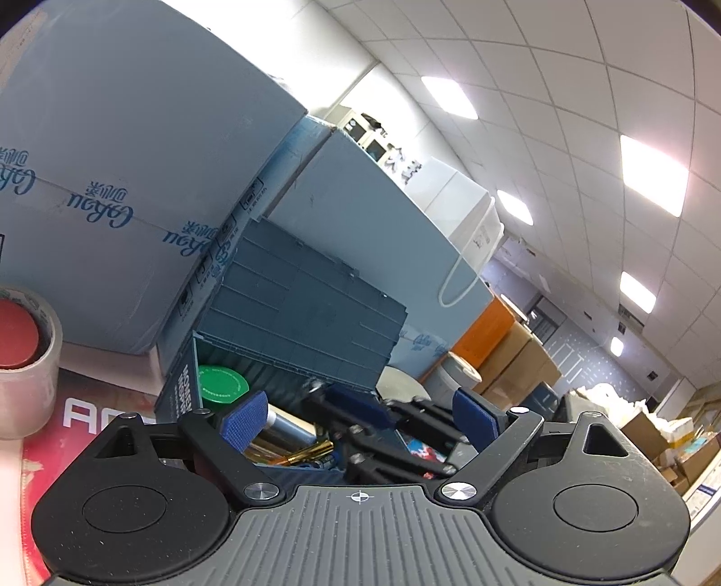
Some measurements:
Query: Find the distance between the red mat and the camera. It may not be in the frame, in which case answer can't see it.
Result: 7.4 in
Query: What's the distance from my viewpoint to the box at <181, 397>? It may not be in the frame, in which case answer can't see it.
Result: 8.0 in
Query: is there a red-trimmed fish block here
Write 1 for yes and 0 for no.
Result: 0
